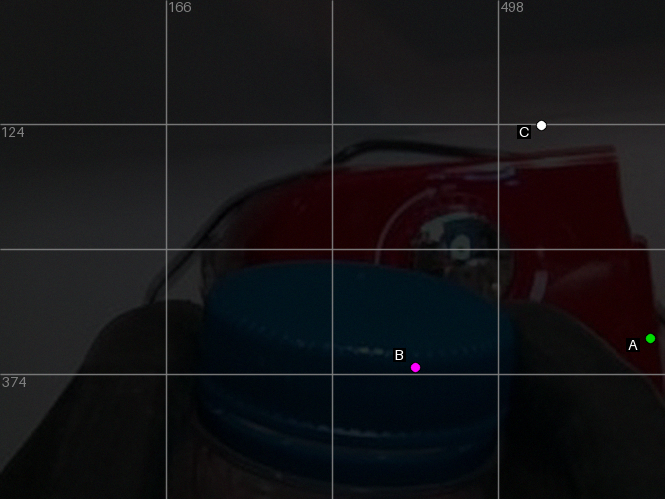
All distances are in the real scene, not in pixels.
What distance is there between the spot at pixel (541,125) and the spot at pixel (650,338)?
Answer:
25 cm
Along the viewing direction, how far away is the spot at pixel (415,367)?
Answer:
8 cm
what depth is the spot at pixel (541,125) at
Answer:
65 cm
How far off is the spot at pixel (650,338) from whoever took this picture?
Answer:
44 cm
